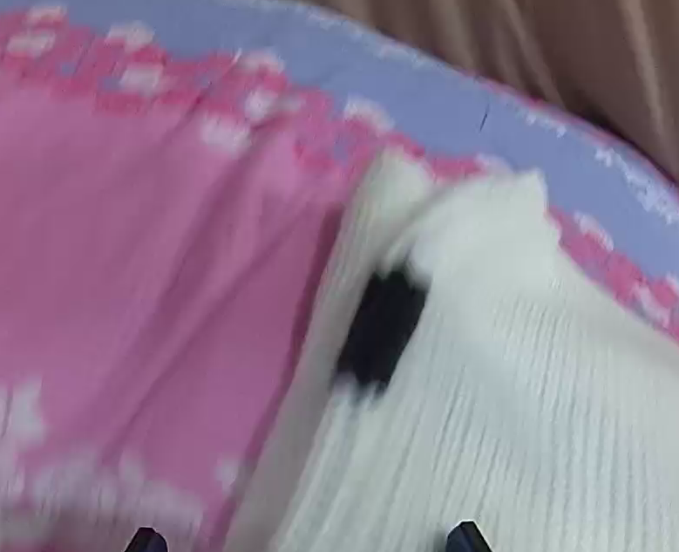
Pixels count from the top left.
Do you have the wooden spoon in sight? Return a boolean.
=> false
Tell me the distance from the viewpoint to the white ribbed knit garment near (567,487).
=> about 152 millimeters
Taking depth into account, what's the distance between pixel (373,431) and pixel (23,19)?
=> about 430 millimeters
